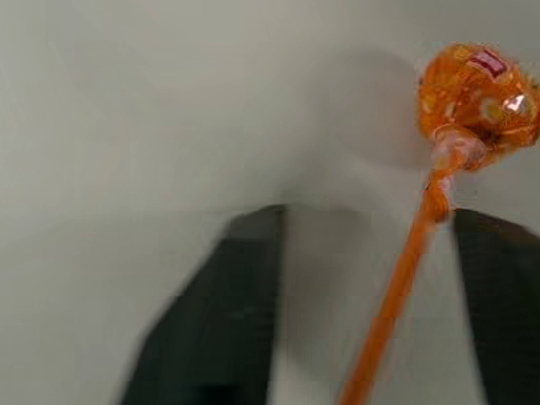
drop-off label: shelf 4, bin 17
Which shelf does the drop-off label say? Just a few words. Shelf 4
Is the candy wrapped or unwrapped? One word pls Wrapped
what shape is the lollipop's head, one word Round
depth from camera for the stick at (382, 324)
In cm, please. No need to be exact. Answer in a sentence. The estimated depth of the stick at (382, 324) from the camera is 10 centimetres.
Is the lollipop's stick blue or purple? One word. Orange
